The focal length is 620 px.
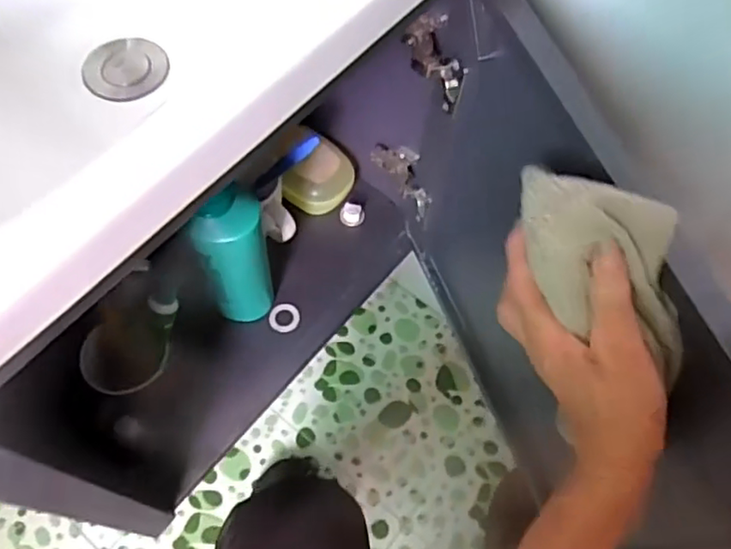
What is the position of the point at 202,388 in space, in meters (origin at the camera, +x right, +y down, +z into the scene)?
(-0.178, 0.124, 0.682)

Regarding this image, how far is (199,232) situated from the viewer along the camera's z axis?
0.55m

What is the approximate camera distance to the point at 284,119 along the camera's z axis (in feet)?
1.05

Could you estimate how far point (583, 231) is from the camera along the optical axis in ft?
1.14

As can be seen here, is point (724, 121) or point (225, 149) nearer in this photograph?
point (225, 149)

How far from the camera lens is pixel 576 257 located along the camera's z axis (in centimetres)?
35.1

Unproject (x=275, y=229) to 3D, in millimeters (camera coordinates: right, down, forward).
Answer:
(-104, -52, 725)

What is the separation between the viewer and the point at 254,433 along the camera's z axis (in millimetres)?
956

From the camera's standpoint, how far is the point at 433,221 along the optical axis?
68.9 cm

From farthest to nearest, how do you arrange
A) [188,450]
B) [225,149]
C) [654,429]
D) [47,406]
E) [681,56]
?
[188,450] > [47,406] > [681,56] > [654,429] > [225,149]

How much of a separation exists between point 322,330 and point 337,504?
0.28 metres

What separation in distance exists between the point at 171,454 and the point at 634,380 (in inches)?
18.87

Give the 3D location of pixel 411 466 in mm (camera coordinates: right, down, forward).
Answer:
(68, 283, 922)

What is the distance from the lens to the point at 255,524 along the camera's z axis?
0.46m

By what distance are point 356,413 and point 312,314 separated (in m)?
0.30

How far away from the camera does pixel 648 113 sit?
0.50 metres

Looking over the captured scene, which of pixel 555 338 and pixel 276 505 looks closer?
pixel 555 338

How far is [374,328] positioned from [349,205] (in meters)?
0.32

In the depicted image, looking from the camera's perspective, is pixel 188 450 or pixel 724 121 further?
pixel 188 450

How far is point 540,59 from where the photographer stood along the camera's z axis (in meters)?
0.39

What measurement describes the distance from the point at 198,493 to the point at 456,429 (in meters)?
0.40

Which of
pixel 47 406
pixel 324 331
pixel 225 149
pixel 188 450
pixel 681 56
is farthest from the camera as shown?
pixel 324 331

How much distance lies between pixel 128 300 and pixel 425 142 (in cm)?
33.1
